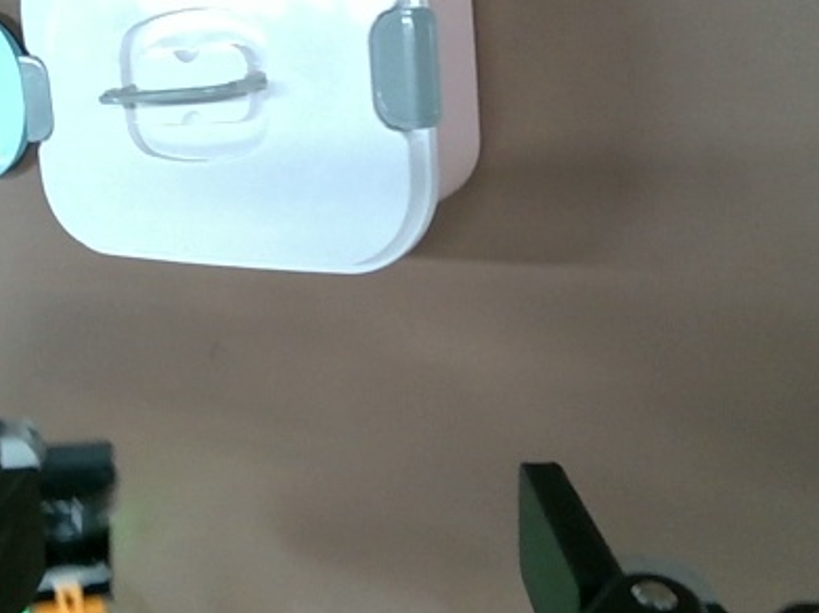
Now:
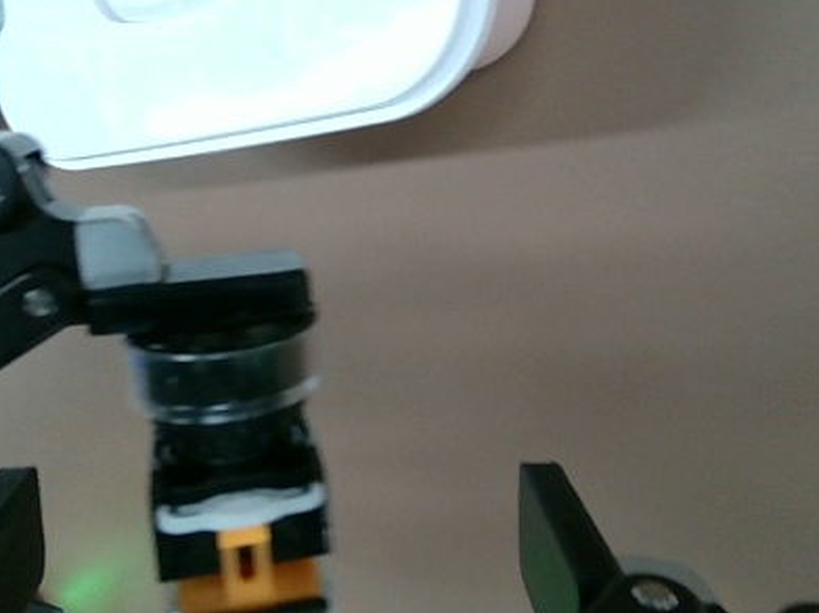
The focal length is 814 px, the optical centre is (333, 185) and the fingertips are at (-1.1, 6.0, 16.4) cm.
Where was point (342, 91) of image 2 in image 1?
[319, 247]
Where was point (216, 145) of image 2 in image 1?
[220, 262]
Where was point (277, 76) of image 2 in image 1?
[271, 225]
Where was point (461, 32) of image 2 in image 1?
[408, 223]
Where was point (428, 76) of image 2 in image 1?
[382, 250]
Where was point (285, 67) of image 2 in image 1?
[277, 220]
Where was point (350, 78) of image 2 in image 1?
[326, 240]
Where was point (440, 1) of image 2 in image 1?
[394, 202]
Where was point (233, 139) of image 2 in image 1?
[233, 261]
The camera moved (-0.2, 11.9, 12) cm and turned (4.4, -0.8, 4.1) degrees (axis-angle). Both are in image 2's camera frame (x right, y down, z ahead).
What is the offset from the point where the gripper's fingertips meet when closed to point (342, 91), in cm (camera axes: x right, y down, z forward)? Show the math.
Match in image 1: (319, 247)
Lens distortion: small
With the camera's turn undone = (319, 247) rotated by (-4.4, 0.8, -4.1) degrees = (337, 311)
Shift in y = 311 - 91 = 220 px
Pixels from centre = 311 - 185 = 126 px
Depth = (focal length * move down - pixels from centre * move ahead) / shift = (814 * 11.9 - 126 * 12) / 220 = (9686.6 - 1512) / 220 = 8174.6 / 220 = 37.2 cm
Right of the camera = (x - centre x) * depth / focal length = (342 - 333) * 37.2 / 814 = 0.4 cm
Down from the camera = (y - centre y) * depth / focal length = (91 - 185) * 37.2 / 814 = -4.3 cm
Offset = (right, down, depth) - fingertips = (0.4, -4.3, 37.2) - (-1.1, 6.0, 16.4) = (1.5, -10.3, 20.8) cm
If I closed now, would that point be between the fingertips? no
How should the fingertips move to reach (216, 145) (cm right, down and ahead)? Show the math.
Match in image 1: (220, 262)
Lens distortion: small
With the camera's turn undone = (220, 262) rotated by (-4.4, 0.8, -4.1) degrees = (239, 333)
Shift in y = 333 - 145 = 188 px
Pixels from centre = 333 - 185 = 148 px
Depth = (focal length * move down - pixels from centre * move ahead) / shift = (814 * 11.9 - 148 * 12) / 188 = (9686.6 - 1776) / 188 = 7910.6 / 188 = 42.1 cm
Right of the camera = (x - centre x) * depth / focal length = (216 - 333) * 42.1 / 814 = -6.1 cm
Down from the camera = (y - centre y) * depth / focal length = (145 - 185) * 42.1 / 814 = -2.1 cm
Offset = (right, down, depth) - fingertips = (-6.1, -2.1, 42.1) - (-1.1, 6.0, 16.4) = (-5.0, -8.1, 25.7) cm
If I closed now, would that point be between the fingertips? no
